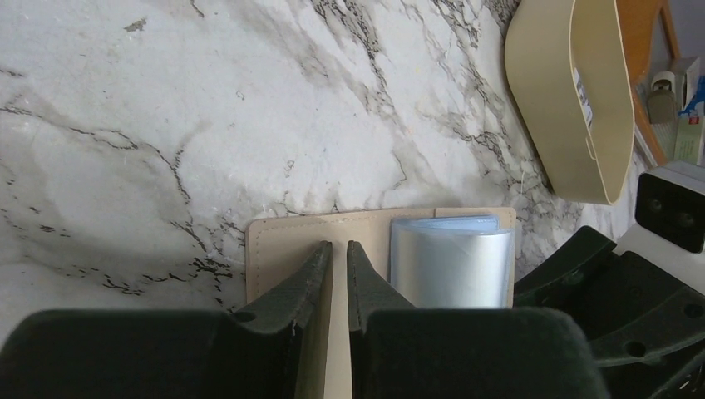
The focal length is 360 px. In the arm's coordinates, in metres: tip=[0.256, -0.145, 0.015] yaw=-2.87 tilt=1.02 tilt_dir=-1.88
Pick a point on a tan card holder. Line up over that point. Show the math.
Tan card holder: pixel (283, 238)
Where the gripper would land: (325, 246)
Error right in the image ≈ -0.022 m
Error up in the image ≈ 0.006 m
Image right, in the arm's axes = (cos(yaw), sin(yaw)) = (cos(-2.87), sin(-2.87)) = (-0.963, -0.268)
Image up, in the arm's axes = (-sin(yaw), cos(yaw)) = (0.268, -0.963)
Move = error right × image right + error up × image up = -0.022 × (-0.963, -0.268) + 0.006 × (0.268, -0.963) = (0.023, 0.000) m
Goal = tip + move = (0.256, -0.145) + (0.023, 0.000) = (0.279, -0.145) m
Length of the move = √(0.023² + 0.000²) = 0.023 m
Lined up before the move (within 0.02 m)? 0.023 ≥ 0.02, so no
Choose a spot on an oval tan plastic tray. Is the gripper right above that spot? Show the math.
Oval tan plastic tray: pixel (564, 36)
Where the gripper would land: (325, 246)
Error right in the image ≈ 0.139 m
Error up in the image ≈ 0.111 m
Image right, in the arm's axes = (cos(yaw), sin(yaw)) = (cos(-2.87), sin(-2.87)) = (-0.963, -0.268)
Image up, in the arm's axes = (-sin(yaw), cos(yaw)) = (0.268, -0.963)
Move = error right × image right + error up × image up = 0.139 × (-0.963, -0.268) + 0.111 × (0.268, -0.963) = (-0.104, -0.144) m
Goal = tip + move = (0.256, -0.145) + (-0.104, -0.144) = (0.152, -0.289) m
Length of the move = √((-0.104)² + (-0.144)²) = 0.178 m
Lined up (within 0.02 m)? 0.178 ≥ 0.02, so no
